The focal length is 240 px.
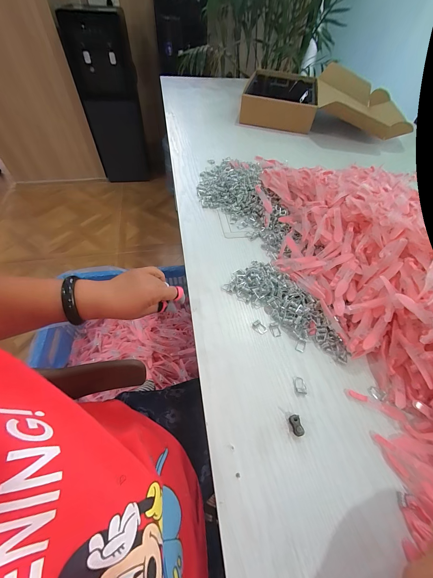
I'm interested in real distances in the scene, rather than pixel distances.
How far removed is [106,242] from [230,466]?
1.566m

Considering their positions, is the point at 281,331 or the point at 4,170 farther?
the point at 4,170

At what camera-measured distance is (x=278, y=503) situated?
26.2 centimetres

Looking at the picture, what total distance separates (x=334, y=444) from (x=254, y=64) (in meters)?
2.132

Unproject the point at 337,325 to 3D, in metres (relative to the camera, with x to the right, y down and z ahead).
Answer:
(0.185, 0.056, 0.363)

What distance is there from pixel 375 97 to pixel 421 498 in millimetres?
1505

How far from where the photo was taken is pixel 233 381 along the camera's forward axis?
33.8cm

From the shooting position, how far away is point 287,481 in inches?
10.79

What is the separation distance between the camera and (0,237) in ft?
5.356

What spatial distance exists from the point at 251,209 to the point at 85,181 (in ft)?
6.636

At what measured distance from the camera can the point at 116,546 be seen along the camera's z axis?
181mm

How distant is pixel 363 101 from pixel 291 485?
5.034 ft

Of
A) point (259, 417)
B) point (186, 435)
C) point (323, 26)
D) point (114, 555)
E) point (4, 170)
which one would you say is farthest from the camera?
point (4, 170)

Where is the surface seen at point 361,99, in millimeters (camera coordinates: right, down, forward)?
(688, -895, 1128)

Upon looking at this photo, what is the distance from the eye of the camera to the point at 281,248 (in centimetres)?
48.5

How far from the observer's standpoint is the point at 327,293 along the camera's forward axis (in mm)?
389

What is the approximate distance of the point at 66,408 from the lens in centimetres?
22.5

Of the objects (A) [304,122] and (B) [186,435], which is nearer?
(B) [186,435]

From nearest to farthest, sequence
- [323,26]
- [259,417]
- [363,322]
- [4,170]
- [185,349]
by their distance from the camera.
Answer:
[259,417] < [363,322] < [185,349] < [323,26] < [4,170]

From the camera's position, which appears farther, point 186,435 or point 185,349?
point 185,349

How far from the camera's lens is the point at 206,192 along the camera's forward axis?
60.7 centimetres

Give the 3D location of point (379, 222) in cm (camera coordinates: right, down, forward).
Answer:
(28.0, -11.3, 40.9)

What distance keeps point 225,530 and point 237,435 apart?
0.086m
